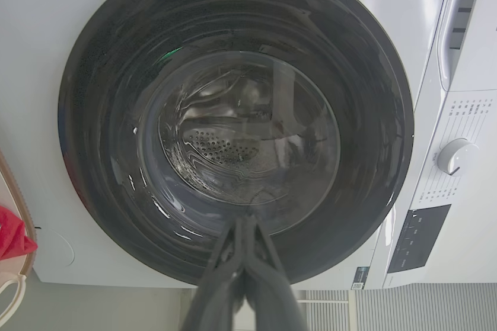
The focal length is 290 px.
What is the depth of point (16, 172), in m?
0.48
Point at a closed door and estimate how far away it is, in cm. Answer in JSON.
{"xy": [235, 135], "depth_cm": 48.3}
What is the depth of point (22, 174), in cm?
48.0
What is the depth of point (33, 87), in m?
0.40
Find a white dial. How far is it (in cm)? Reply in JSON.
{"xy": [455, 157], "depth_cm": 44.7}
